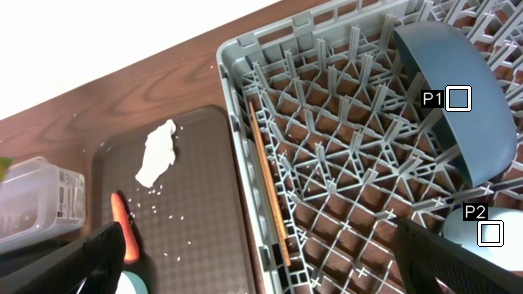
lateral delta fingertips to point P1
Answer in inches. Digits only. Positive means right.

6.7

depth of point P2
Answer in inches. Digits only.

10.6

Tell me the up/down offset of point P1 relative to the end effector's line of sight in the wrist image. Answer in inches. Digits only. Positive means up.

0.5

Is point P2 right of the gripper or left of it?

right

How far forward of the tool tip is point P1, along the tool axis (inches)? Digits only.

6.0

